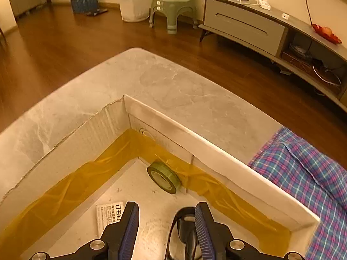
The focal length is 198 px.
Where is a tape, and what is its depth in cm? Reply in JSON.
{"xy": [163, 177], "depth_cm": 23.9}
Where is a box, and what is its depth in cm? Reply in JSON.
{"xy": [218, 152], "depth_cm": 15.4}
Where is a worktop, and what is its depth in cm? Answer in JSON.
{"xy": [160, 83], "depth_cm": 39.6}
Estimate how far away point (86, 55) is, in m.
1.362
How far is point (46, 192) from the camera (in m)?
0.170
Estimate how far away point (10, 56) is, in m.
1.598
